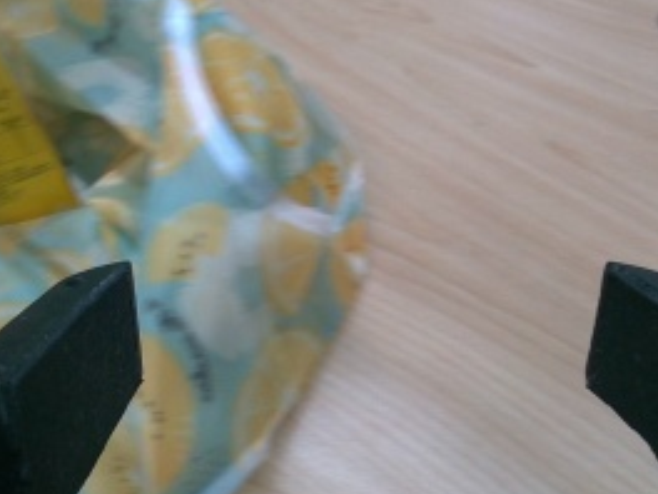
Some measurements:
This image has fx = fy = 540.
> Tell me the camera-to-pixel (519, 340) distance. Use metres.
About 0.213 m.
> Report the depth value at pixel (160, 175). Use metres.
Close to 0.169 m.
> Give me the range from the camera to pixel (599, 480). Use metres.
Maybe 0.184 m.
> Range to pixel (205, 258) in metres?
0.162 m, roughly.
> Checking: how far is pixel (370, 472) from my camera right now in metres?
It's roughly 0.184 m from the lens.
